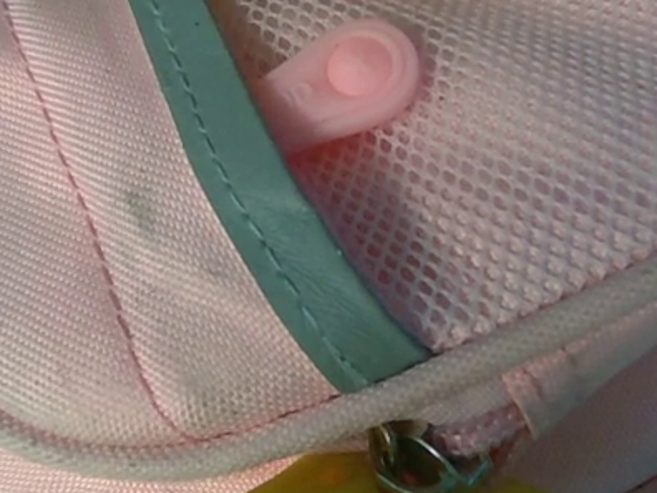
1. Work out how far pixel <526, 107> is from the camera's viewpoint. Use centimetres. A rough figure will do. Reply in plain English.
Looking through the camera, pixel <526, 107> is about 8cm away.
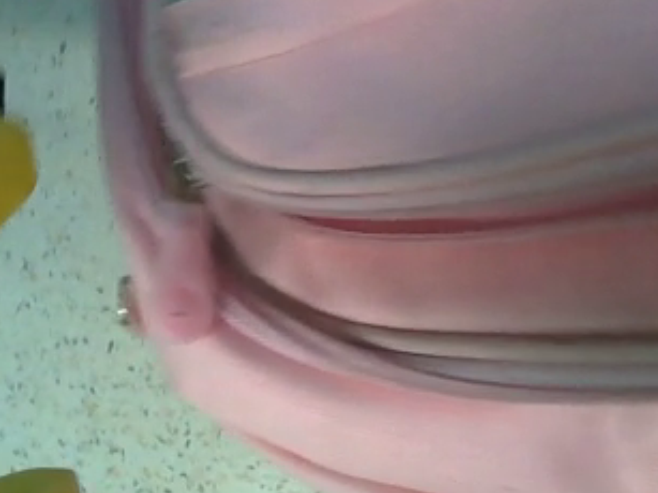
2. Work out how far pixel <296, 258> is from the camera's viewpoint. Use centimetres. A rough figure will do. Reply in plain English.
Looking through the camera, pixel <296, 258> is about 18cm away.
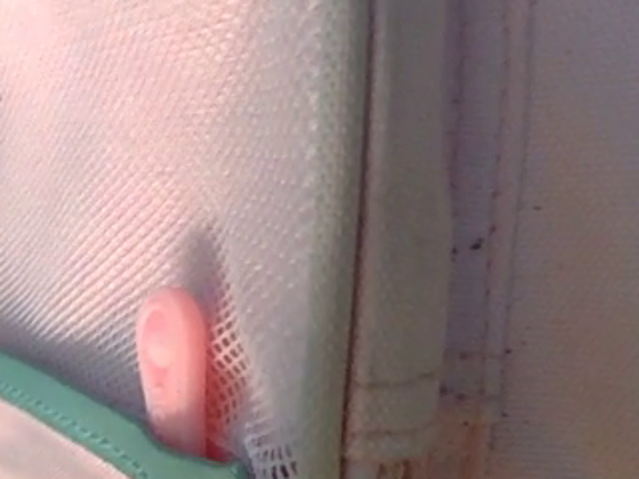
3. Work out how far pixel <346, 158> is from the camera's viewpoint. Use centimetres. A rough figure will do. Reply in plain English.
Looking through the camera, pixel <346, 158> is about 8cm away.
